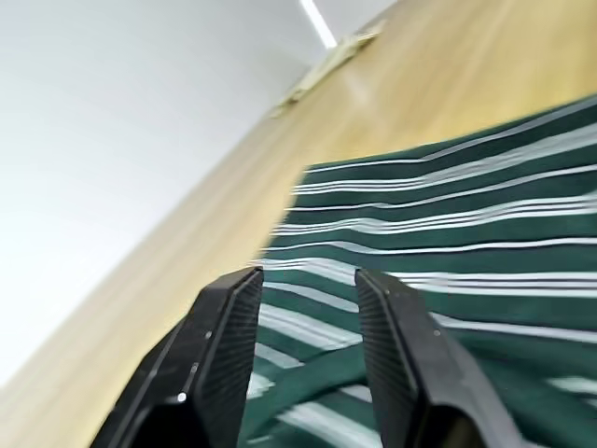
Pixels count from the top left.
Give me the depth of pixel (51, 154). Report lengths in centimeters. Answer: 50.1
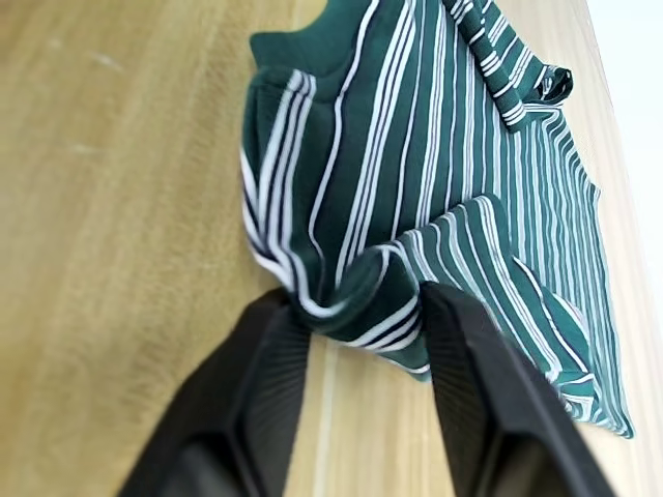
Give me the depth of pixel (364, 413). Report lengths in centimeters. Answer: 12.4
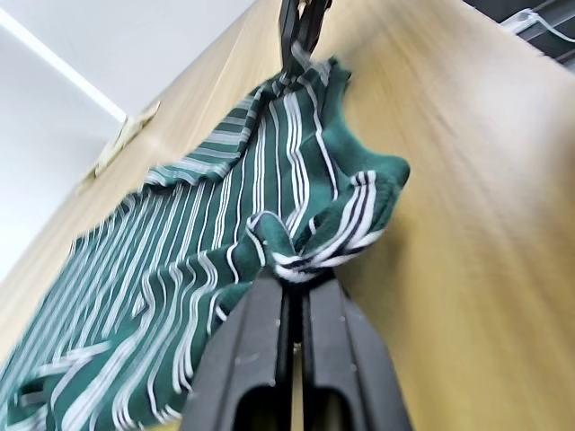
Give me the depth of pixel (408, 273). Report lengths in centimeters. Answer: 11.7
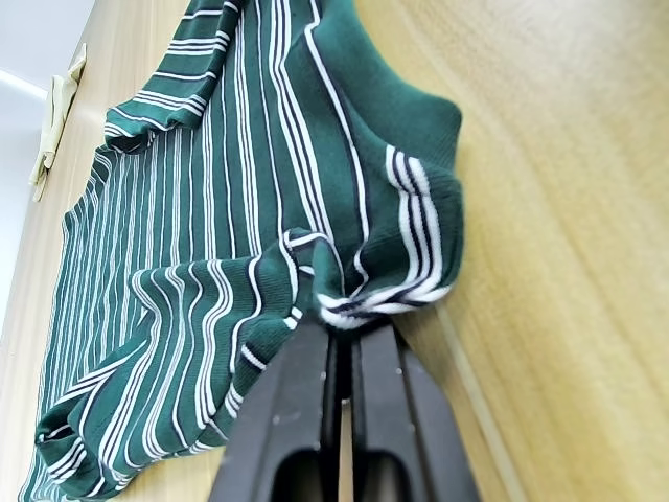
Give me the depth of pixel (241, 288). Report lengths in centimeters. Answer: 12.7
